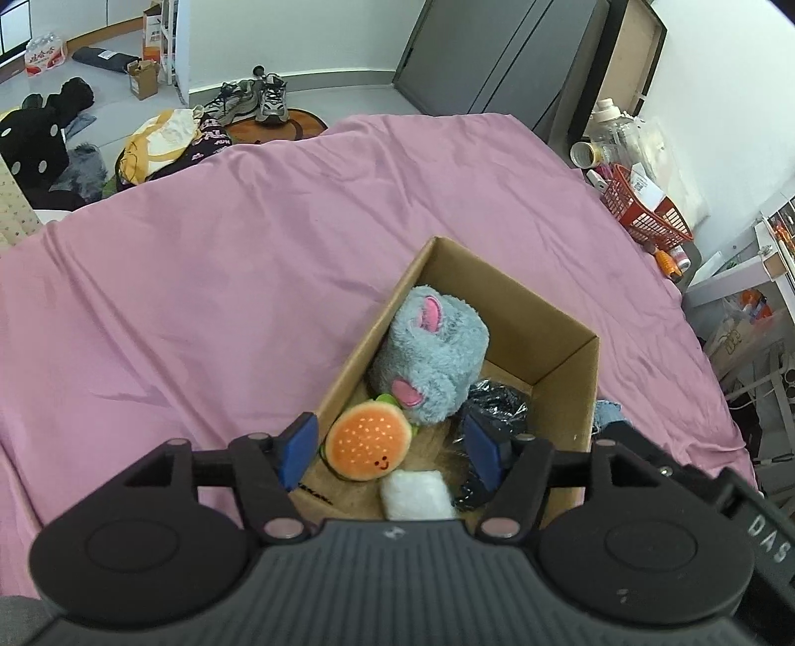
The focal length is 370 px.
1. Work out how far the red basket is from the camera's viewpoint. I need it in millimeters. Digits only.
501
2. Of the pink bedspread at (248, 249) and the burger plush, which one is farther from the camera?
pink bedspread
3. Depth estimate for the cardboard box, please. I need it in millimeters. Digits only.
271
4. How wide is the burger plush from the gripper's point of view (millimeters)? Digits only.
60
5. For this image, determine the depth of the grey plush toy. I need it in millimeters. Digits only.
230
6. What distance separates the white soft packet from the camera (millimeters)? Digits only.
216
